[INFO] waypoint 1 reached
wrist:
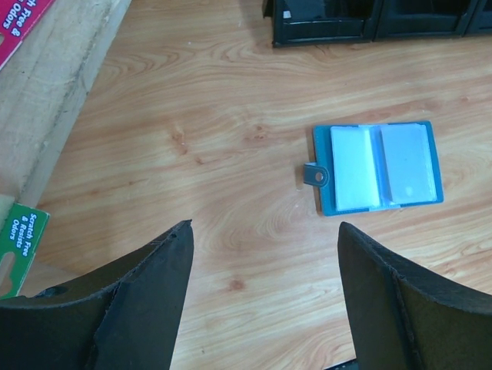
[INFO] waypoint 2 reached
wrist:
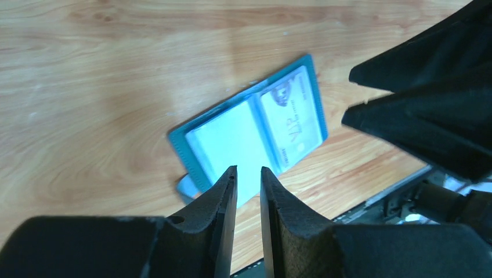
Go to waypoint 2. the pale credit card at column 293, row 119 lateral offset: Right 4 centimeters
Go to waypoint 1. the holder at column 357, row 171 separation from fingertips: 26 centimeters
